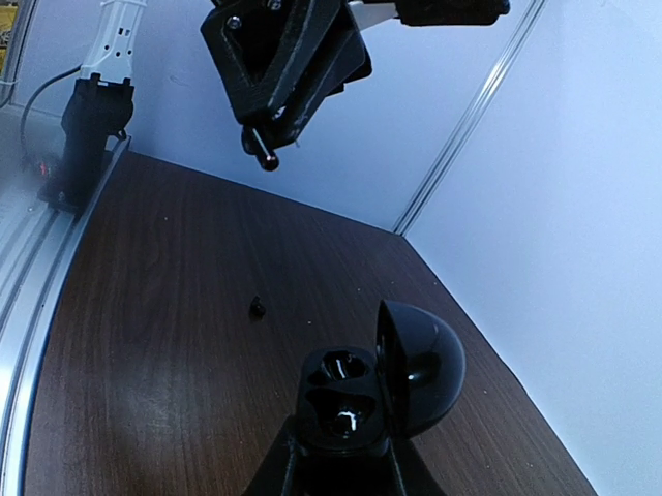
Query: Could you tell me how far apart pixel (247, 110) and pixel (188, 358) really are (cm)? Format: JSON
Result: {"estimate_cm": 25.9}
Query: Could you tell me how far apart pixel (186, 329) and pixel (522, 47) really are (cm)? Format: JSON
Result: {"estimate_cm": 97.1}
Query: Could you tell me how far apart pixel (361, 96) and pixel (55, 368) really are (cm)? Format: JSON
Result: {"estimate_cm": 72.1}
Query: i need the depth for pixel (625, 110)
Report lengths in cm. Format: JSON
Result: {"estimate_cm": 49.8}
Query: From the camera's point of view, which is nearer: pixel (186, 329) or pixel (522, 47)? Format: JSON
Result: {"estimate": "pixel (186, 329)"}
